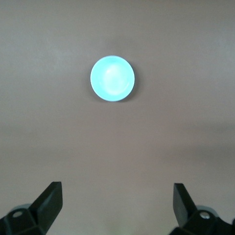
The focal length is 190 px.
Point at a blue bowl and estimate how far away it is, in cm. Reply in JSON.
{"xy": [112, 79], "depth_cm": 54.7}
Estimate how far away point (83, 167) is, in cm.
61.2
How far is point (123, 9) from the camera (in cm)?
51.5
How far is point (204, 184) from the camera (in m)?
0.610
